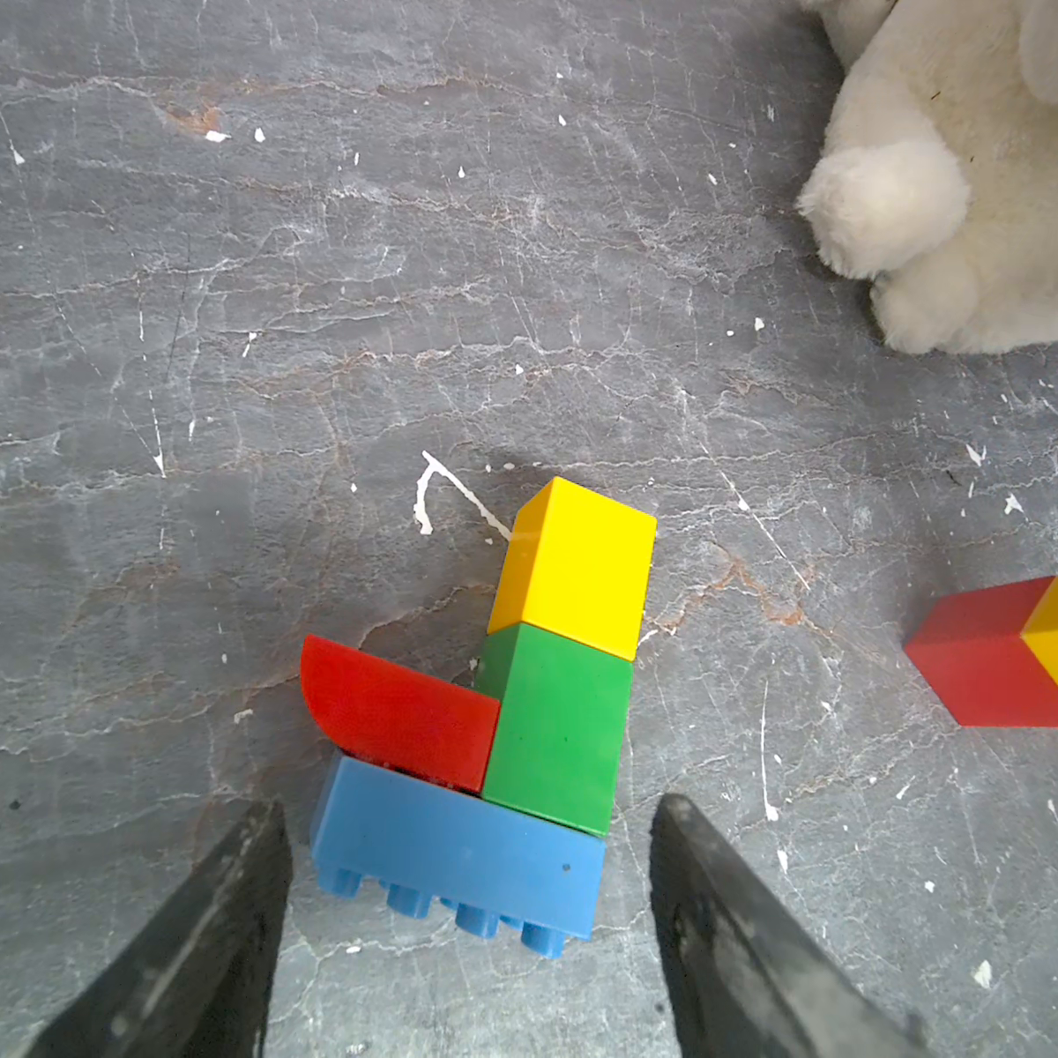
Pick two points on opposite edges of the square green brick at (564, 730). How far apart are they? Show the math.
Real size ≈ 3.1 cm
Edge pixels: (499, 720), (622, 740)
Apparent size = √((622 - 499)² + (740 - 720)²) = 125 px
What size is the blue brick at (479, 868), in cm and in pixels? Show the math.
Real size ≈ 6.5 cm
Edge pixels: (314, 818), (595, 904)
Apparent size = √((595 - 314)² + (904 - 818)²) = 294 px
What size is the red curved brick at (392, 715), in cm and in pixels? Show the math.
Real size ≈ 4.5 cm
Edge pixels: (301, 685), (490, 748)
Apparent size = √((490 - 301)² + (748 - 685)²) = 199 px
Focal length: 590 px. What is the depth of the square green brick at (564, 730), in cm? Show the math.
Distance from the camera = focal length × real size / apparent size = 590 × 3.1 / 125 = 14.6 cm
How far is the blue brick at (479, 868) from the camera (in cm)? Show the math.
Distance from the camera = focal length × real size / apparent size = 590 × 6.5 / 294 = 13.0 cm
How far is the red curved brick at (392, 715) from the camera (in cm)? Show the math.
Distance from the camera = focal length × real size / apparent size = 590 × 4.5 / 199 = 13.3 cm
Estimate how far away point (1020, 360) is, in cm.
28.4
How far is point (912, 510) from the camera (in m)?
0.24
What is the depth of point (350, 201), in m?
0.21
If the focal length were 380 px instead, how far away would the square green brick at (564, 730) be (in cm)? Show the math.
Distance from the camera = focal length × real size / apparent size = 380 × 3.1 / 125 = 9.4 cm
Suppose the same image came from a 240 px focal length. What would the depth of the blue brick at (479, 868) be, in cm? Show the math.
Distance from the camera = focal length × real size / apparent size = 240 × 6.5 / 294 = 5.3 cm
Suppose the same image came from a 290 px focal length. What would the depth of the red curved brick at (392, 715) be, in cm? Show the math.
Distance from the camera = focal length × real size / apparent size = 290 × 4.5 / 199 = 6.6 cm
